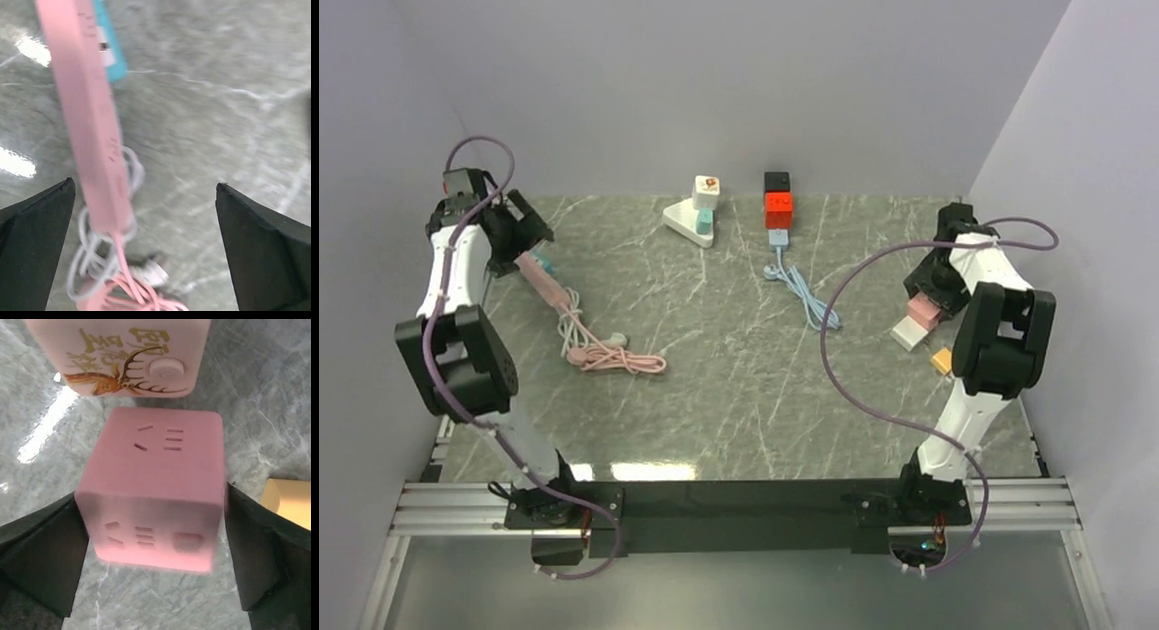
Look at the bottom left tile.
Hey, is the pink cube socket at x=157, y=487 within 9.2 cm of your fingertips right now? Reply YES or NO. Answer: YES
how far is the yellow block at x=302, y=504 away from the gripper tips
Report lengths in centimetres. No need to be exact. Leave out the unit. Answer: 10
